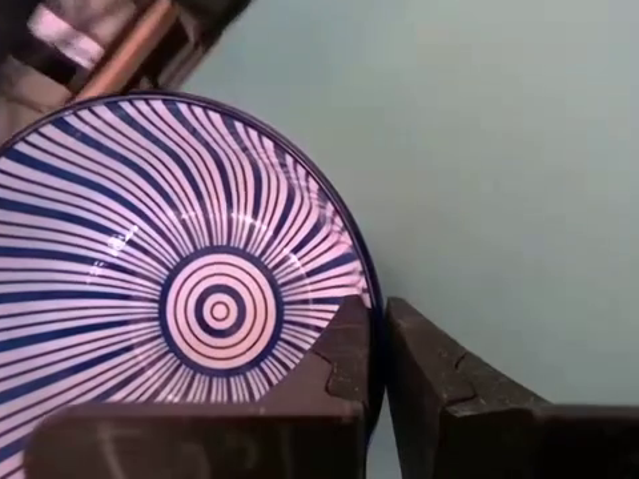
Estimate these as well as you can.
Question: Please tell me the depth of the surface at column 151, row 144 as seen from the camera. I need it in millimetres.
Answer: 130 millimeters

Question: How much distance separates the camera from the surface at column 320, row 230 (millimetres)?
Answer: 128 millimeters

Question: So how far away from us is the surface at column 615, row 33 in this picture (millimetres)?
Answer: 117 millimeters

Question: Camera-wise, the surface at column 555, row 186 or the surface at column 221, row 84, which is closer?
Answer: the surface at column 555, row 186

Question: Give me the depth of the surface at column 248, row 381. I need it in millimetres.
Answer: 138 millimeters

